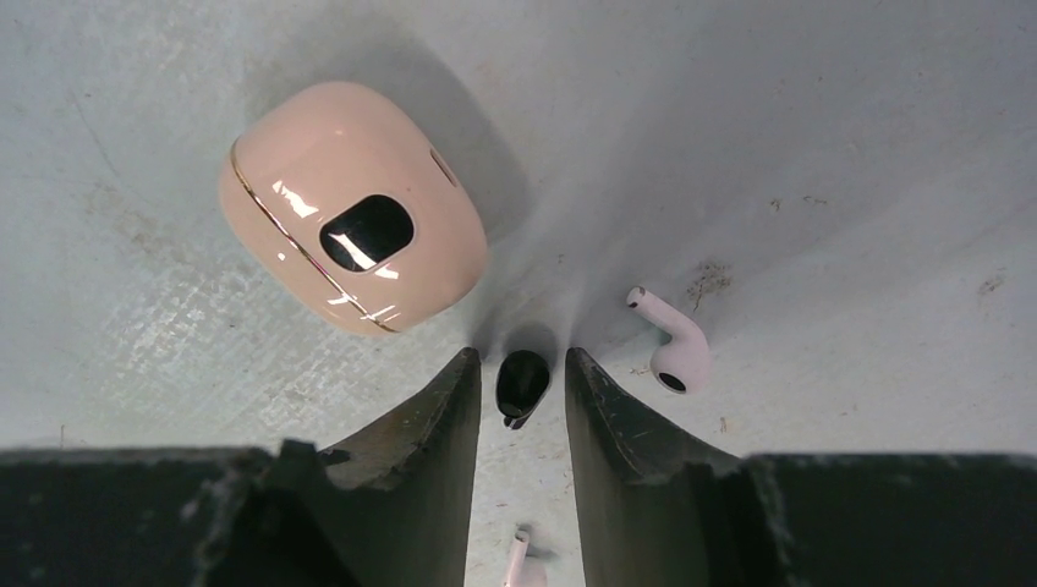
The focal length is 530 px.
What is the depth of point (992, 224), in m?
0.122
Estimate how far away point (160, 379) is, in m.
0.161
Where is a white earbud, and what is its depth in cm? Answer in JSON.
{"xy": [681, 361], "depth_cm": 13.3}
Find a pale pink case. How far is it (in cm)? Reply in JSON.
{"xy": [344, 198], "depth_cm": 9.8}
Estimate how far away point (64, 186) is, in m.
0.124
